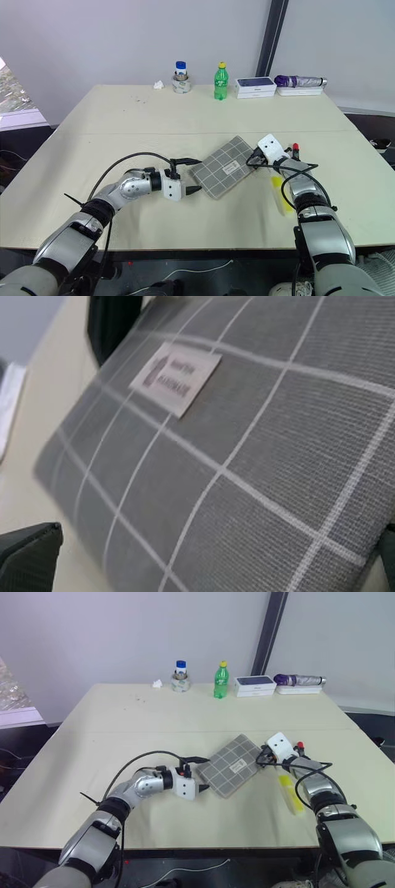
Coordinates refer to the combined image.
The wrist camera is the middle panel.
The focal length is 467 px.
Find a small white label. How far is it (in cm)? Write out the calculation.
Pixel: (174, 380)
Edges: (154, 403), (192, 348)
Size in pixels = √((192 − 154)² + (403 − 348)²) = 67 px
Real size ≈ 2.4 cm
Depth = focal length × real size ÷ size in pixels = 467 × 2.4 ÷ 67 = 16.7 cm
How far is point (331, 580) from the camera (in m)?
0.097
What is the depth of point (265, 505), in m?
0.113
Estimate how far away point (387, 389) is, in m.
0.099
